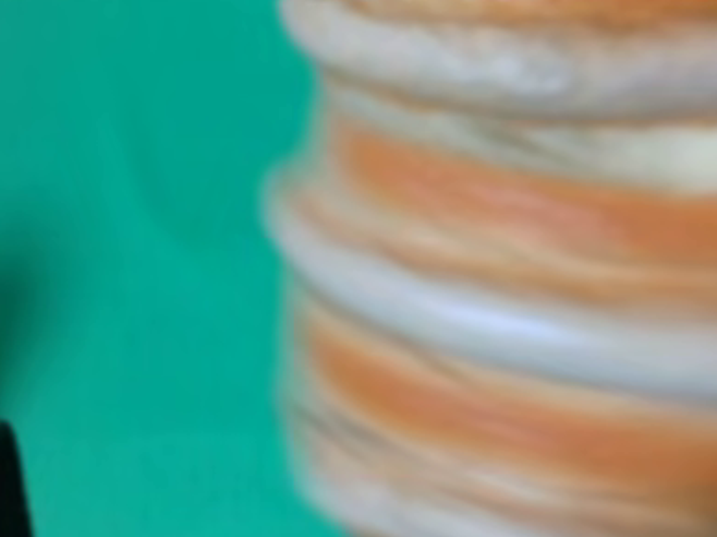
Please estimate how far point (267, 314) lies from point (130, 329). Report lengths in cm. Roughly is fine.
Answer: 5 centimetres.
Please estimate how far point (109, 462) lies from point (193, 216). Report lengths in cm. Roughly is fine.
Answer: 8 centimetres.
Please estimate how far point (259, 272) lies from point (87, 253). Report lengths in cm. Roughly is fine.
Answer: 7 centimetres.
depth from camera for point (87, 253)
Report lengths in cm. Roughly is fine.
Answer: 39 centimetres.
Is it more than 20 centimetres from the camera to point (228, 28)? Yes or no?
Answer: Yes.
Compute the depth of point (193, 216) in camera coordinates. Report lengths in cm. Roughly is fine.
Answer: 38 centimetres.
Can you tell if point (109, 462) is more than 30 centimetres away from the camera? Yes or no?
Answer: Yes.
